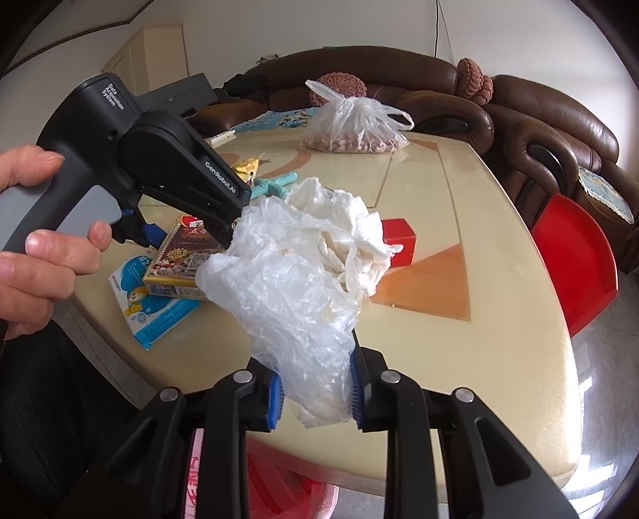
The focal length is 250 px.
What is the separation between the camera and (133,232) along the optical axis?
168 millimetres

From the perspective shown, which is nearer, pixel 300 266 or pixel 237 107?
pixel 300 266

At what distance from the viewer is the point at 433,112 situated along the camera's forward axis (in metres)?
0.81

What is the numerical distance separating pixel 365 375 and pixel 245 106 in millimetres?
1816

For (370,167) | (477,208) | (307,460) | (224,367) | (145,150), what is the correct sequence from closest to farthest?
1. (145,150)
2. (307,460)
3. (224,367)
4. (477,208)
5. (370,167)

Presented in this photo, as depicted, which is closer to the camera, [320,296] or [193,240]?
[320,296]

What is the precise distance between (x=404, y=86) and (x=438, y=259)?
1.61 metres

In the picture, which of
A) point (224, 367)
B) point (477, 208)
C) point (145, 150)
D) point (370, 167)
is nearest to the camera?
point (145, 150)

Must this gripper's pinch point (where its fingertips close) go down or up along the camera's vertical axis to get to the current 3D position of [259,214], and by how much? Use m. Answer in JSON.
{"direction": "up", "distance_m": 0.062}

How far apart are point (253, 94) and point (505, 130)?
5.368 feet

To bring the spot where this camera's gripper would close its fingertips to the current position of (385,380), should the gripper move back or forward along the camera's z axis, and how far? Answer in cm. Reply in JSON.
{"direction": "back", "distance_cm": 5.4}

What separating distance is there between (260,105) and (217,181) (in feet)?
5.98

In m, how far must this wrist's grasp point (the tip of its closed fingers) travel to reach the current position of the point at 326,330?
0.04

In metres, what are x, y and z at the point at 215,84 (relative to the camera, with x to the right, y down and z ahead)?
(-1.044, -1.916, 1.843)

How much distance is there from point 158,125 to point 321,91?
525 mm

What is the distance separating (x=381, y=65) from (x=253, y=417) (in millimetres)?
1814

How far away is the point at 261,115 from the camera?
1433 millimetres

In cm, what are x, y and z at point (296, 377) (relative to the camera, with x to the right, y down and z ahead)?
(-0.7, 3.9, 8.4)

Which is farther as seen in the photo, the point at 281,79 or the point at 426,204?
the point at 281,79

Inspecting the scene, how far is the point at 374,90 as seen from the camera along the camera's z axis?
1.24 metres

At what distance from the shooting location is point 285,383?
84 millimetres

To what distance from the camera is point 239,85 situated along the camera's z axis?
1380mm

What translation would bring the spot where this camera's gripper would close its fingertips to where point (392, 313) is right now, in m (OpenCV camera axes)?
(0.054, -0.004, 0.040)

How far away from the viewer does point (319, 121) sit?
17.88 inches

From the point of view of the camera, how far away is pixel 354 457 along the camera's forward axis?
10.1 cm

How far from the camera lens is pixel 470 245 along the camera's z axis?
0.22 meters

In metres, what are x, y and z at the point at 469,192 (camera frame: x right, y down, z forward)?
(0.232, -0.116, 0.306)
